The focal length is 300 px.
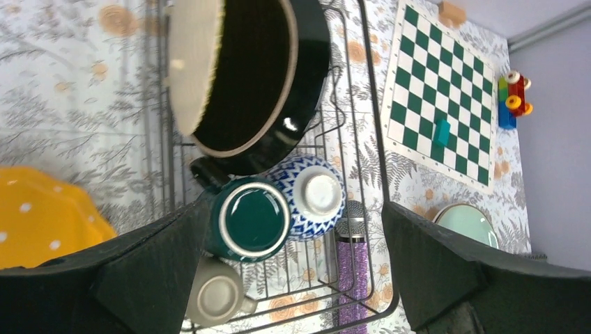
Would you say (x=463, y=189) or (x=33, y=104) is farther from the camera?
(x=463, y=189)

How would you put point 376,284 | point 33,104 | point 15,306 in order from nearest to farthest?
point 15,306 < point 33,104 < point 376,284

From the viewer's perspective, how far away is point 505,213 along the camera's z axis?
2.173 ft

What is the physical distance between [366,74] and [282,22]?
1.037 ft

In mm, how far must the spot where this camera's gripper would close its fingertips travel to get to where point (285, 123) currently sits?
113

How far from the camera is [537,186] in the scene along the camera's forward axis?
2.358ft

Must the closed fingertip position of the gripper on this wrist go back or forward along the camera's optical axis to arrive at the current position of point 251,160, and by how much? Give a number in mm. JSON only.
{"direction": "forward", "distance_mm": 124}

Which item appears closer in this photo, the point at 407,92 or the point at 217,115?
the point at 217,115

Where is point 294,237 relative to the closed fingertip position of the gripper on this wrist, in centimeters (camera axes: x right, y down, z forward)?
(-0.1, 6.6, 22.6)

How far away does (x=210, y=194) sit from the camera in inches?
11.91

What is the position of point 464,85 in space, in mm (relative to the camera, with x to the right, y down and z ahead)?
(371, -187, 657)

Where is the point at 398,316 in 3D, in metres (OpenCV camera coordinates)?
(0.165, 0.237, 0.483)

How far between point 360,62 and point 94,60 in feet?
1.295

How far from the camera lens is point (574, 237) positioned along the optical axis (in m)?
0.651

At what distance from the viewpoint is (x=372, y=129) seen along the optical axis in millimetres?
514

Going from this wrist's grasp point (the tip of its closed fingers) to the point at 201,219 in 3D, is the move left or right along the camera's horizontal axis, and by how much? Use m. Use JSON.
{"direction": "left", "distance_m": 0.042}

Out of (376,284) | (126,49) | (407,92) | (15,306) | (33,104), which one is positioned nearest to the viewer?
(15,306)

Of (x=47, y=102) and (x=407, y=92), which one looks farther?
(x=407, y=92)

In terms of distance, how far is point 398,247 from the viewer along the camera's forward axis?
0.405ft

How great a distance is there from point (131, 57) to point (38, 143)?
13.6cm

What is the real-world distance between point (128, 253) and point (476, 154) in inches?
27.93

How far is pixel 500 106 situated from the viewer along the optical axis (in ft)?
2.310

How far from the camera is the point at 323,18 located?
0.244 m

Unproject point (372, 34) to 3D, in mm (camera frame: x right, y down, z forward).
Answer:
(139, -250, 547)

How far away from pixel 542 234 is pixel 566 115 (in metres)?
0.280

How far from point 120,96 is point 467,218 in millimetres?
603

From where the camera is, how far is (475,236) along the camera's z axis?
1.898 ft
